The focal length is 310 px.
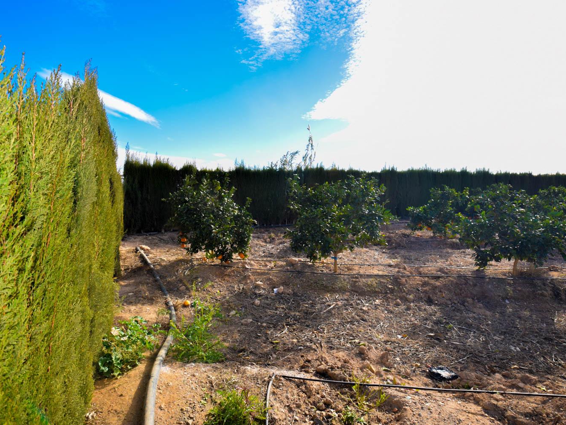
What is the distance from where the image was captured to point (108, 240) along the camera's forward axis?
3.61 meters

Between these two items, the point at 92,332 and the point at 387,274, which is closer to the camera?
the point at 92,332

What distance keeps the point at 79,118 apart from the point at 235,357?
9.51 ft

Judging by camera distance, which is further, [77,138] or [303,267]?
[303,267]

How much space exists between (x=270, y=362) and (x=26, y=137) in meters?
3.01

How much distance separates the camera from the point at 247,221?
263 inches

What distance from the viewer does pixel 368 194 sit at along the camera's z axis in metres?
6.51

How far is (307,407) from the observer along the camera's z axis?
2.76 m

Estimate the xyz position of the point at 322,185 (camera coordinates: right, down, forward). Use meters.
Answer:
(0.87, -0.58, 6.92)

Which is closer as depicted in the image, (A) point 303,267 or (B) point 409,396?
(B) point 409,396

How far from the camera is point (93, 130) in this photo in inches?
150

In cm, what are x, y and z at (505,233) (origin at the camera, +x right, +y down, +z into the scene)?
(440, 42, 621)

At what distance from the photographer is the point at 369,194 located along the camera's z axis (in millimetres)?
6512

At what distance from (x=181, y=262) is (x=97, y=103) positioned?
3.54 m

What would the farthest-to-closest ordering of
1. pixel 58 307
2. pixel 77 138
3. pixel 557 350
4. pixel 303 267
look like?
pixel 303 267 → pixel 557 350 → pixel 77 138 → pixel 58 307

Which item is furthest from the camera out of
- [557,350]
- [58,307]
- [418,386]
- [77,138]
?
[557,350]

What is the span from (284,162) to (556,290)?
11400 millimetres

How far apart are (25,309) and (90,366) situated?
1.34m

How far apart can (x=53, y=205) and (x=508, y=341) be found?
534 cm

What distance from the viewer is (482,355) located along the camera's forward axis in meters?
3.95

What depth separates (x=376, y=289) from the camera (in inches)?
225

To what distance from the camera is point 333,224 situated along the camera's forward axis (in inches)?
239

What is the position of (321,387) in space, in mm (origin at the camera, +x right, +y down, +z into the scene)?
(365, 1672, 2998)
